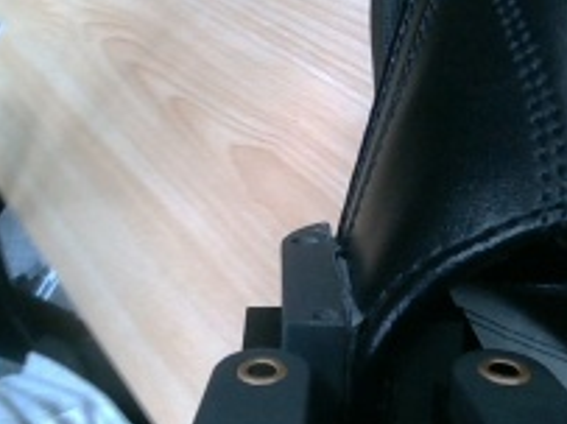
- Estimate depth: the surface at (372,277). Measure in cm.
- around 8.7 centimeters
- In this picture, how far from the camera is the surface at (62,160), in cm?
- around 38.8 centimeters
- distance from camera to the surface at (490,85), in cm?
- around 8.4 centimeters
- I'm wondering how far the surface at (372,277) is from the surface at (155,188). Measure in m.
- around 0.258 meters
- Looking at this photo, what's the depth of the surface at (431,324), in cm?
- around 8.2 centimeters
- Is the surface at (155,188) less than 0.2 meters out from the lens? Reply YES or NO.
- NO
